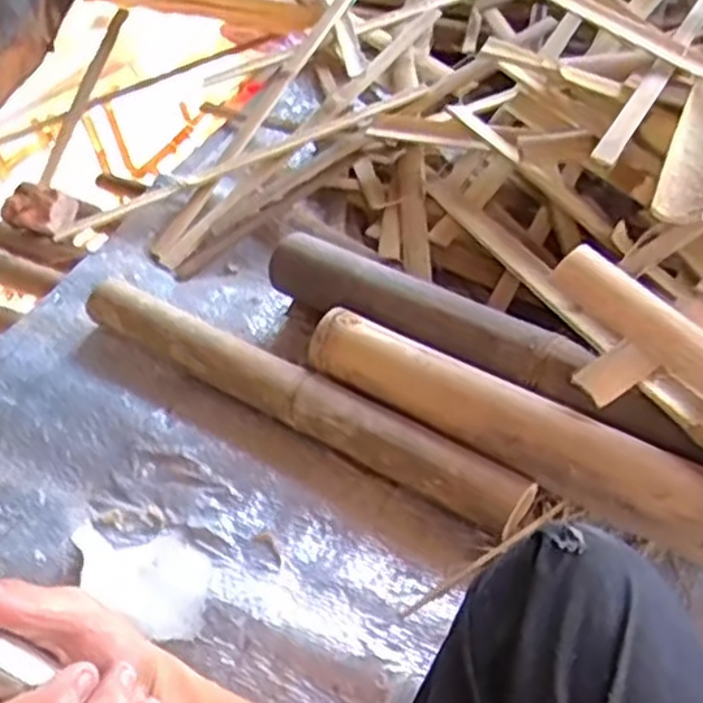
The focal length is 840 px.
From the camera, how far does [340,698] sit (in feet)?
2.088

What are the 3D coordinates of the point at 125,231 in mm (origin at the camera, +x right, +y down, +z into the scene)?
(-291, -155, 1065)

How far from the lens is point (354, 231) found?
3.263 feet

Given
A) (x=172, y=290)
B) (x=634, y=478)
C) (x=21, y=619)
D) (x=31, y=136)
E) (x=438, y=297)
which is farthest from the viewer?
(x=31, y=136)

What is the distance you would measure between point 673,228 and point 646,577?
0.366 m

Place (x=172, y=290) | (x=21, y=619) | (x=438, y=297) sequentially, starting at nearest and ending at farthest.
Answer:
(x=21, y=619)
(x=438, y=297)
(x=172, y=290)

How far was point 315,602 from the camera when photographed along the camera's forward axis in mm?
687

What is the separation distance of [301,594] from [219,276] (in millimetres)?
427

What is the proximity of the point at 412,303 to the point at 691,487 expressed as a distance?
0.300 meters

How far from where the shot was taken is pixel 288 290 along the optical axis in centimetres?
89.7

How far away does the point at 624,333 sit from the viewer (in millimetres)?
699

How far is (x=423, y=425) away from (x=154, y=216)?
0.505 meters

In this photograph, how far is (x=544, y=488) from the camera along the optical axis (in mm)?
706

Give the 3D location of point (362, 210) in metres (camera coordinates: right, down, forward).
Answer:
(0.013, -0.174, 1.026)

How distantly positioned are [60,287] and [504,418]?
0.580m

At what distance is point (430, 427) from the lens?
756 mm

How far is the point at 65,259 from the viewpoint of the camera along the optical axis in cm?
105.3

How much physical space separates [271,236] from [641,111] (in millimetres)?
442

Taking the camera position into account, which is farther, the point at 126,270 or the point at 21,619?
the point at 126,270

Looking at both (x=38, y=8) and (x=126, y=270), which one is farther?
(x=38, y=8)

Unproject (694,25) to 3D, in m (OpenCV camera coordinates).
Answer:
(0.392, -0.373, 0.962)

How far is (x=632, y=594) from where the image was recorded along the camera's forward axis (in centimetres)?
49.8

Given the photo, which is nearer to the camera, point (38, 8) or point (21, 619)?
point (21, 619)
